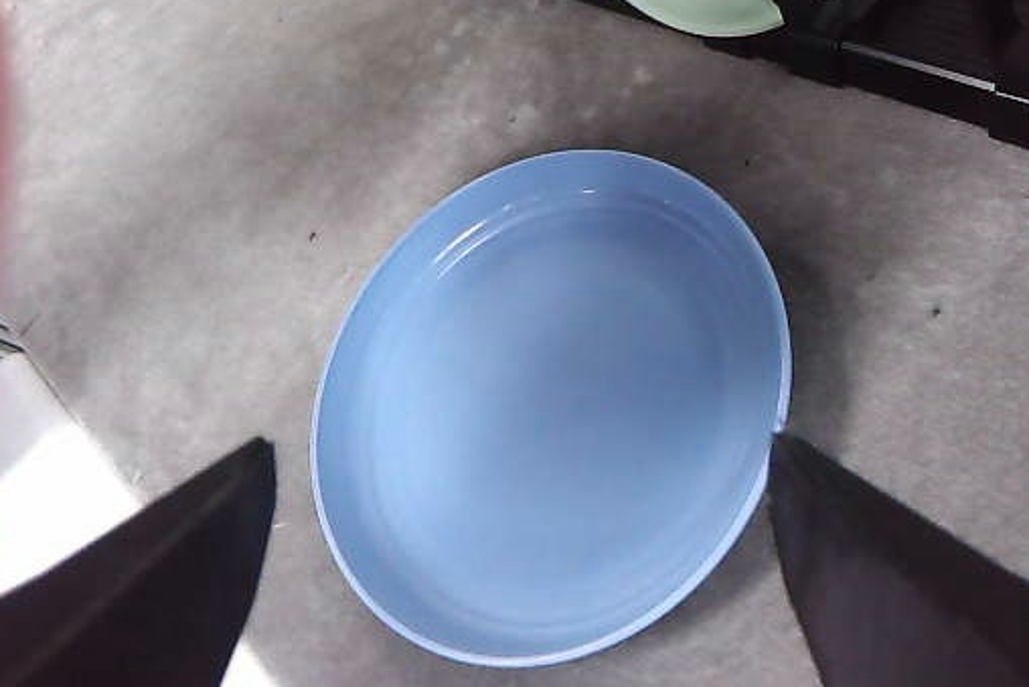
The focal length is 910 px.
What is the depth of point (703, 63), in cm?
40.6
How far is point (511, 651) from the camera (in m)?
0.30
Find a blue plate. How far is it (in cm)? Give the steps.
Position in the image: (553, 402)
Edge pixels: (418, 644), (686, 174)
Apparent size = √((686 − 418)² + (644 − 174)²) = 541 px
Actual size ≈ 19.6 cm
Distance = focal length × actual size ÷ apparent size = 910 × 19.6 ÷ 541 = 33.0 cm
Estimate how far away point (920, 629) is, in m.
0.08
